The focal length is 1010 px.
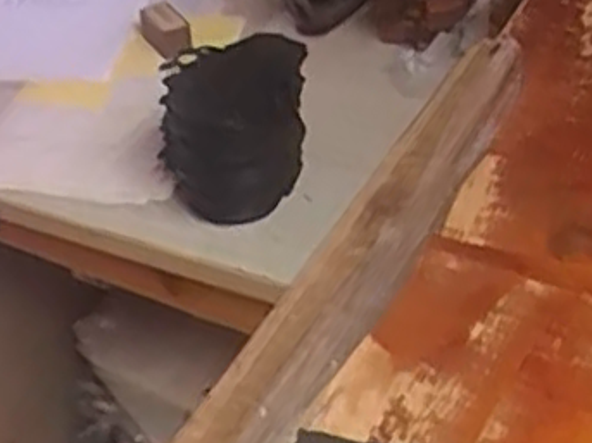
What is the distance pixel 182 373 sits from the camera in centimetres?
136.5

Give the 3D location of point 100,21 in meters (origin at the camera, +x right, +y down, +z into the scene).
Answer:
(-0.235, -0.241, 1.200)

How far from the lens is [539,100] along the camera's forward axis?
688mm

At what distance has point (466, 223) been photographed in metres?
0.57

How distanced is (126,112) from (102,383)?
545mm

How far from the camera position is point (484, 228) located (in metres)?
0.57

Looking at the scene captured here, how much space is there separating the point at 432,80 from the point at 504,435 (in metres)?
0.63

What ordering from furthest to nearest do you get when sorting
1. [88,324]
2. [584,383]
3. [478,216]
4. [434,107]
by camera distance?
[88,324]
[434,107]
[478,216]
[584,383]

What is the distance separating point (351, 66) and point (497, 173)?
1.778ft

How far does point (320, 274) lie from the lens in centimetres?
50.5

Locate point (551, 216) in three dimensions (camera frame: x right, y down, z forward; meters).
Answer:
(0.143, -0.003, 0.570)

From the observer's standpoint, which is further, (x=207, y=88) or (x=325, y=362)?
(x=207, y=88)

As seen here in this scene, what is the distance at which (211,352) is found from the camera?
135.2 cm

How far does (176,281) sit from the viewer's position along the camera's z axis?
3.102 ft

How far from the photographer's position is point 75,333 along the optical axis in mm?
1447

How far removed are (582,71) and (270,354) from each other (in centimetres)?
35.0

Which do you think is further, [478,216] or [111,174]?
[111,174]

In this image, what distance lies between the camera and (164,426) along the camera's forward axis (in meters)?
1.37

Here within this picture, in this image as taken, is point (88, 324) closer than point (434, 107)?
No

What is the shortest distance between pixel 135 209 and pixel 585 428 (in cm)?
54.2

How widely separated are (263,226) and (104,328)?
2.004 ft

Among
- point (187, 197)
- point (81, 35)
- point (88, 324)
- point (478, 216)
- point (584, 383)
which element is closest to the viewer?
point (584, 383)

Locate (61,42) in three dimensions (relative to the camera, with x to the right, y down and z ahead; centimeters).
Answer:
(-27.8, -21.2, 117.9)
